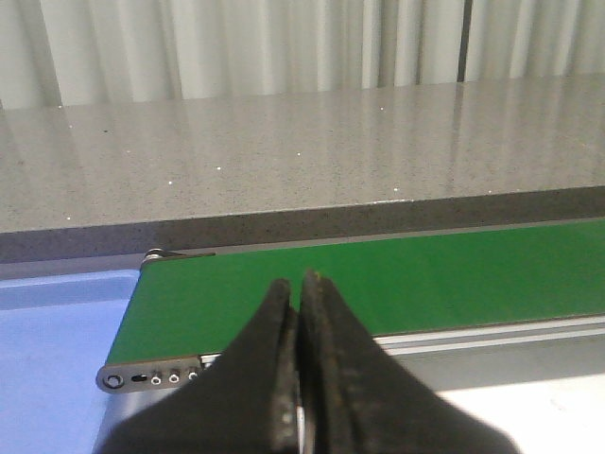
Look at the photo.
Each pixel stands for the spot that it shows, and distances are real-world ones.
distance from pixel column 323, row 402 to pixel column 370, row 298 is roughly 0.354 metres
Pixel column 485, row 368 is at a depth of 0.435 metres.
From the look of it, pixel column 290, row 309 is 0.112 metres from the camera.
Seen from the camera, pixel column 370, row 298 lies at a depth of 0.426 metres.
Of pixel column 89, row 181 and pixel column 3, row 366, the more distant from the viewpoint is pixel column 89, row 181.
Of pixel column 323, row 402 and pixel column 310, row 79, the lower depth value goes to pixel column 323, row 402.
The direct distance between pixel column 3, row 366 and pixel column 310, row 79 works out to 0.856 metres.
